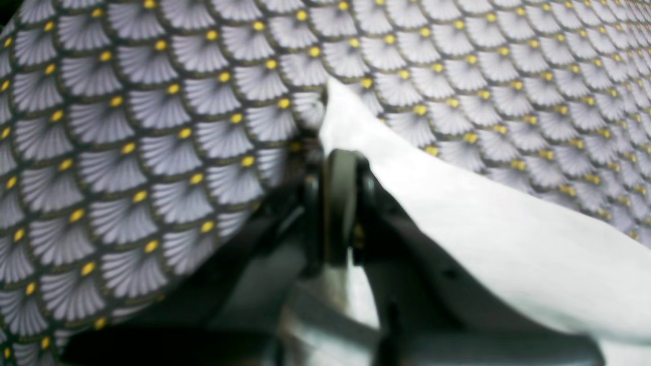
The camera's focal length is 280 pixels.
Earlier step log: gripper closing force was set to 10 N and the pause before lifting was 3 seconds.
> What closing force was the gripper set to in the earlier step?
The gripper closing force was set to 10 N.
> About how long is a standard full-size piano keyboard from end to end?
A standard 88-key piano keyboard is about 1.2 metres long.
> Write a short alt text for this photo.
A dark gripper holds up part of a white cloth over a surface with a repeating fan pattern.
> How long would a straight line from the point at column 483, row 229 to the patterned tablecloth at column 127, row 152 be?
20.3 centimeters
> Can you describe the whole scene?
A close-up view shows dark gripper fingers at a piece of white fabric, which rises to a peak near the middle and spreads to the right. Behind it is a surface covered in grey fan shapes with dark outlines and small yellow dots. The gripper and parts of the fabric look blurry.
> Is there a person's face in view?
No, there isn't.
